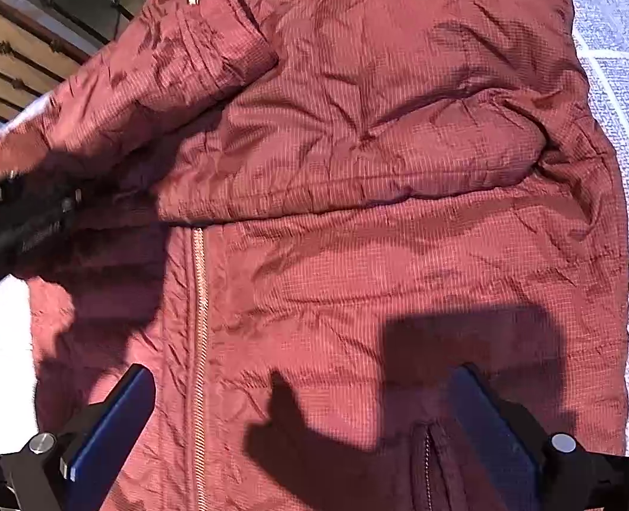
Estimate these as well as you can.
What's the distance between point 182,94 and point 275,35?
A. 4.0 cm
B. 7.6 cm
B
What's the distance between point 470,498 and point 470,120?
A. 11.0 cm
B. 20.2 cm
B
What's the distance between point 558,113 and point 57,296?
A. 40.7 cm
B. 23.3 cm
A
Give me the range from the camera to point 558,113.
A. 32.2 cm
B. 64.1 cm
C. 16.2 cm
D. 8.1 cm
C
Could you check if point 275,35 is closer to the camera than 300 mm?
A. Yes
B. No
A
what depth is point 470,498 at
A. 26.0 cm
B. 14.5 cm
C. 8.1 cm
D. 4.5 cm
B
